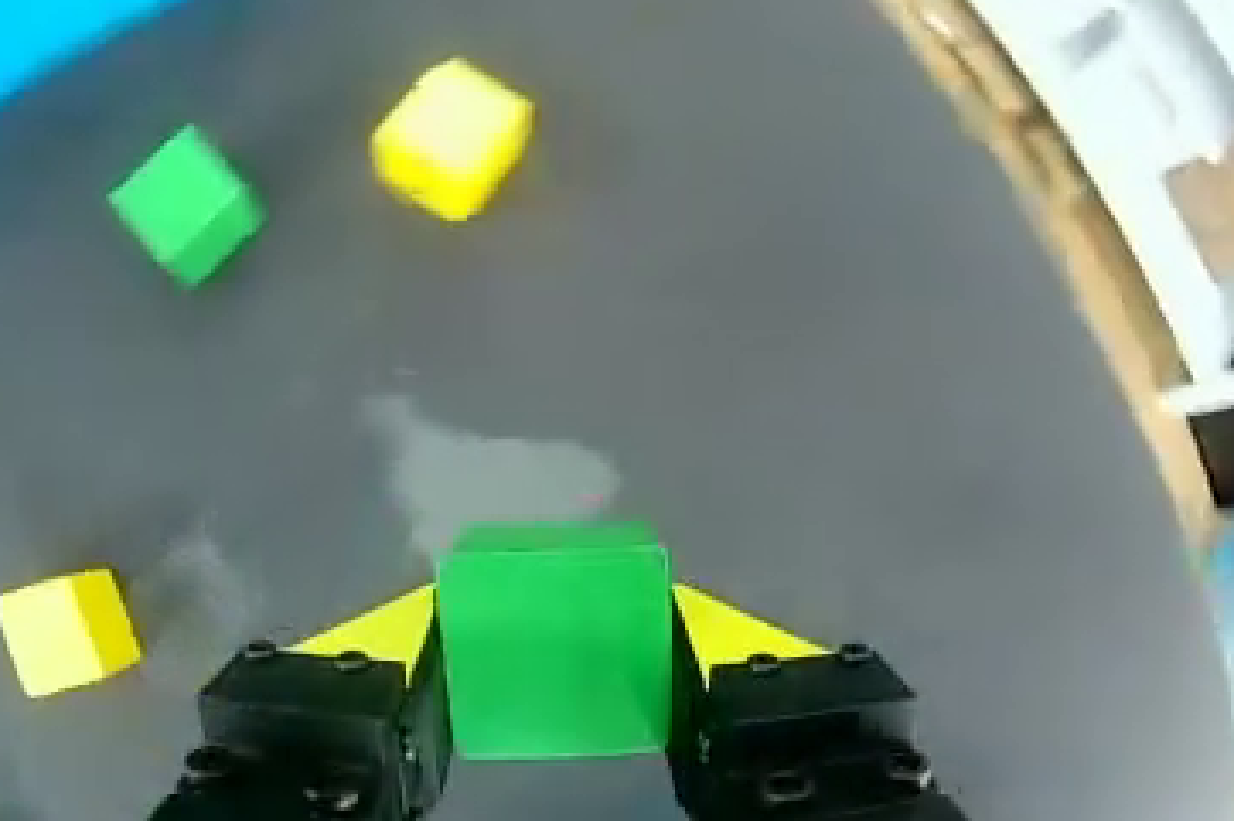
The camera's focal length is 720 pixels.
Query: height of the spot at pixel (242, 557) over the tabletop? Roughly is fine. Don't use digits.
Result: Zero centimetres
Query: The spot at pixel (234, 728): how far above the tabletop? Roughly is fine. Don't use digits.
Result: Thirteen centimetres
